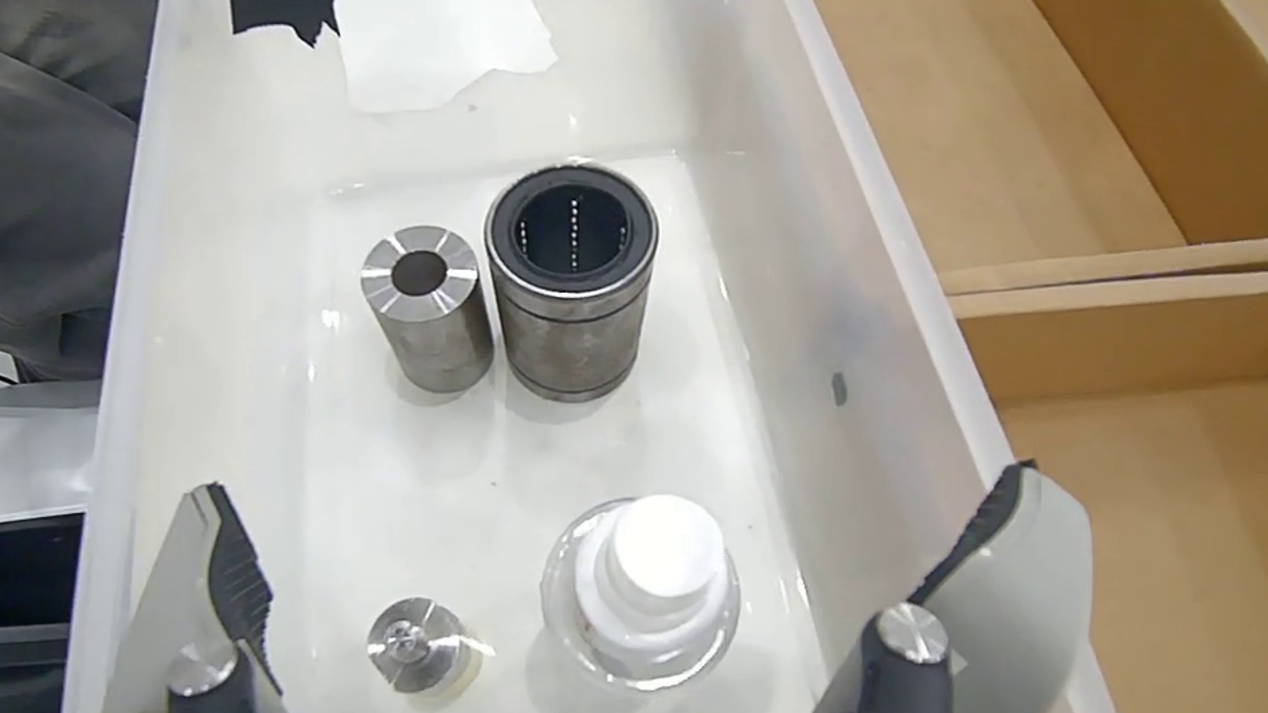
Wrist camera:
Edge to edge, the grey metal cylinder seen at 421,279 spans 35 millimeters.
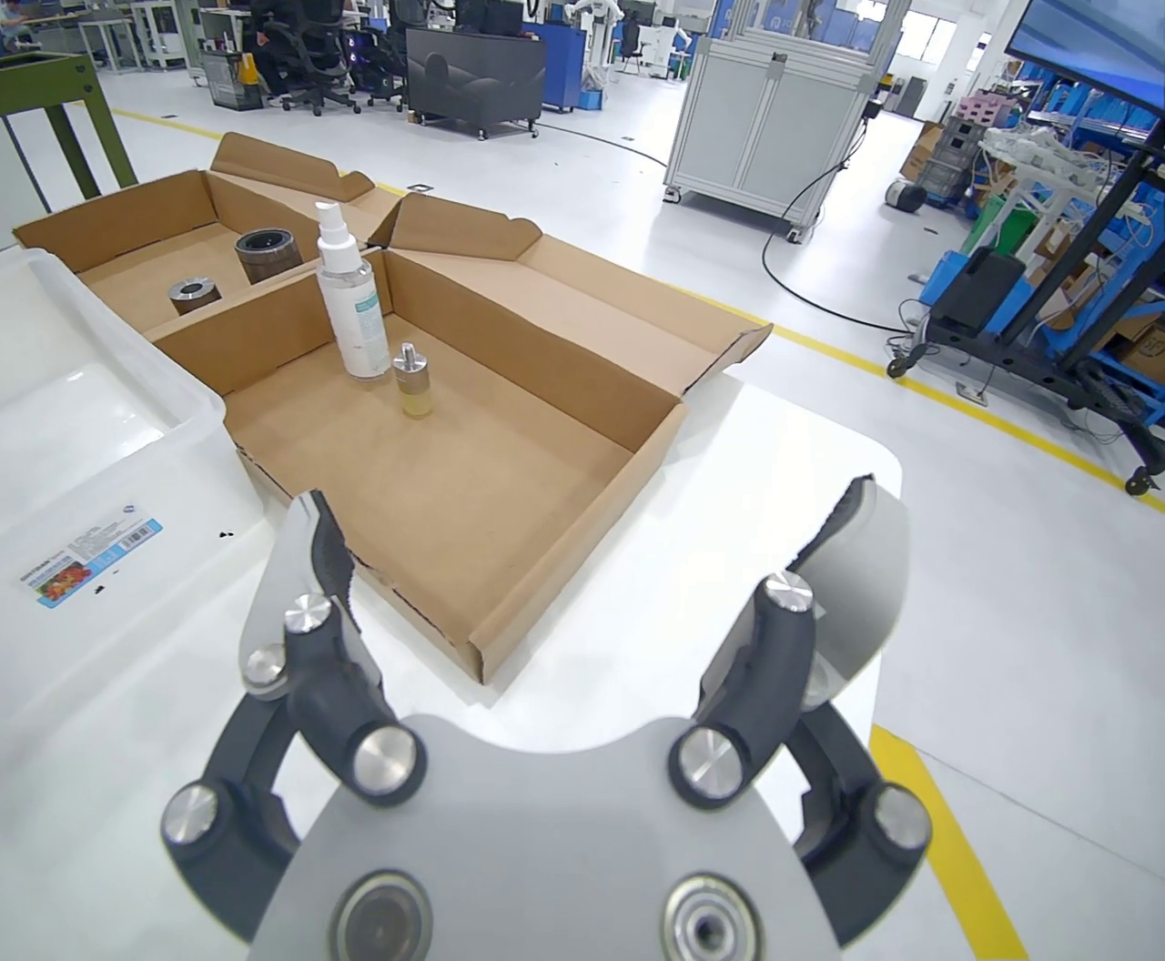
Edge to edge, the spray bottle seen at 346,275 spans 40 millimeters.
